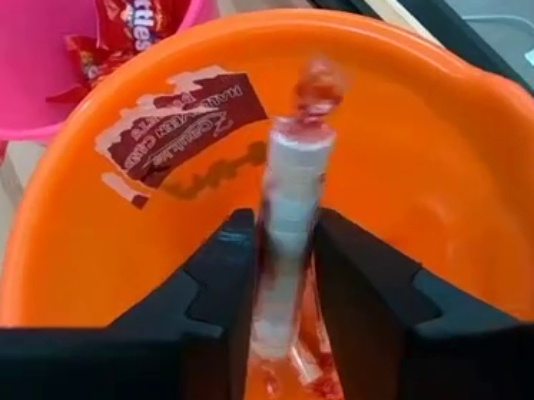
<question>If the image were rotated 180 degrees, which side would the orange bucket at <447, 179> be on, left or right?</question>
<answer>left</answer>
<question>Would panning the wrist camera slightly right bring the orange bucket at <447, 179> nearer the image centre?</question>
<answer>yes</answer>
